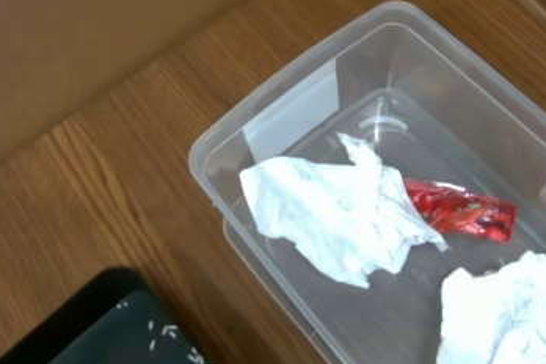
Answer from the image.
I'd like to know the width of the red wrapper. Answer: 0.032 m wide.
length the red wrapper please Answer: 0.072 m end to end.
